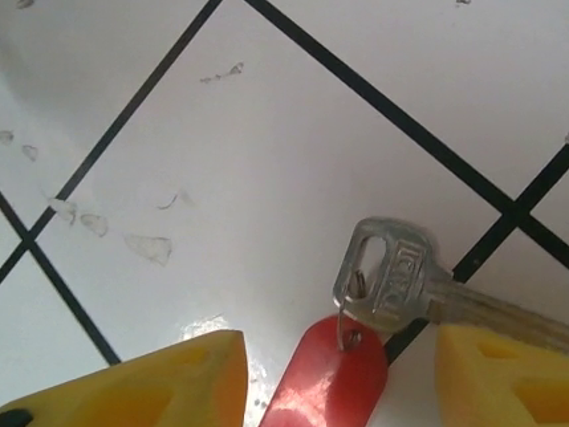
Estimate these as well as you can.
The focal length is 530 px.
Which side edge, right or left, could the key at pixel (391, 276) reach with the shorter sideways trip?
right
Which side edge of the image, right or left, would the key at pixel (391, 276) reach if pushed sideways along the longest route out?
left
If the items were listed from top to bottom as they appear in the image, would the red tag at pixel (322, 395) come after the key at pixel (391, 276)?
yes
